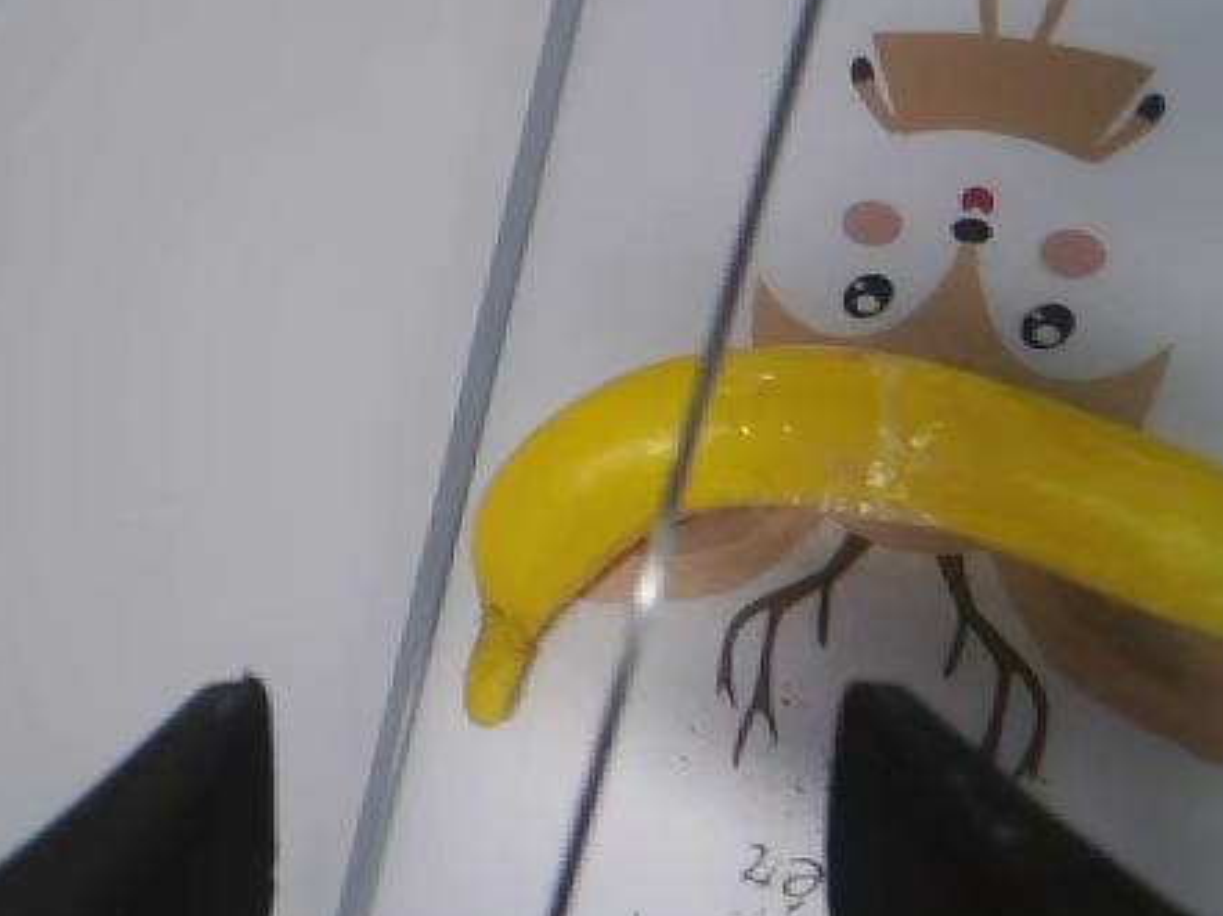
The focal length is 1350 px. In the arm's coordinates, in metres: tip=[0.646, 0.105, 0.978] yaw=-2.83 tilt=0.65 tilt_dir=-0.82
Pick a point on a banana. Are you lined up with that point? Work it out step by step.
Banana: at (861, 435)
Spot straight below the gripper: (807, 759)
Error right in the image ≈ 0.018 m
Error up in the image ≈ 0.065 m
Image right, in the arm's axes = (cos(yaw), sin(yaw)) = (cos(-2.83), sin(-2.83)) = (-0.952, -0.307)
Image up, in the arm's axes = (-sin(yaw), cos(yaw)) = (0.307, -0.952)
Move = error right × image right + error up × image up = 0.018 × (-0.952, -0.307) + 0.065 × (0.307, -0.952) = (0.003, -0.067) m
Target = tip + move = (0.646, 0.105) + (0.003, -0.067) = (0.649, 0.038) m
Length of the move = √(0.003² + (-0.067)²) = 0.067 m
Lined up (within 0.02 m)? 0.067 ≥ 0.02, so no
